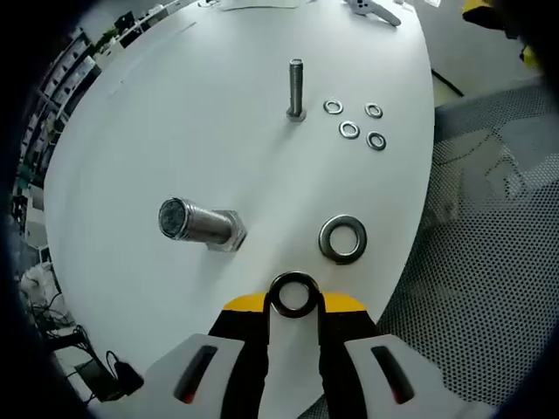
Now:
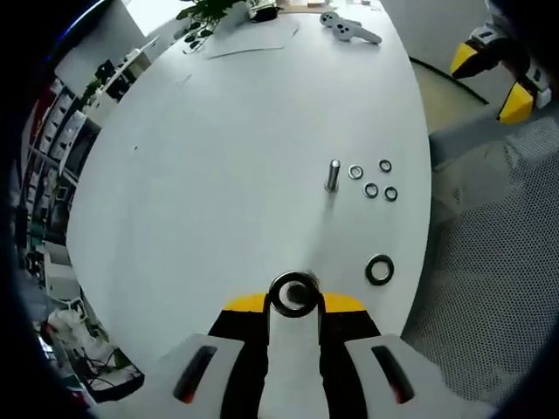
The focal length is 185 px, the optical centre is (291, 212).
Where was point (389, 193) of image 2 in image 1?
[374, 140]
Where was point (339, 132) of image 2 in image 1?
[324, 70]
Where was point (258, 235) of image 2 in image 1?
[190, 159]
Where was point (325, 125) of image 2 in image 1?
[309, 62]
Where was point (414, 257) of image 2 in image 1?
[400, 235]
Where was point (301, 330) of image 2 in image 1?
[211, 303]
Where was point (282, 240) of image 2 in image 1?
[214, 168]
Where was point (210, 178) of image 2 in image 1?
[169, 102]
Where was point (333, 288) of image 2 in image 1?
[265, 250]
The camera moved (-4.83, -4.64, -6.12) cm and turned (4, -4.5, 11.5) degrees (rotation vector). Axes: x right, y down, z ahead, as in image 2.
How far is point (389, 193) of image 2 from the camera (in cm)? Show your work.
In image 1: (374, 140)
Lens distortion: too large to triangulate
Depth ~ 20.7 cm
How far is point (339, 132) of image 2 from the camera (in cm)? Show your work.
In image 1: (324, 70)
Lens distortion: too large to triangulate
Depth ~ 23.7 cm
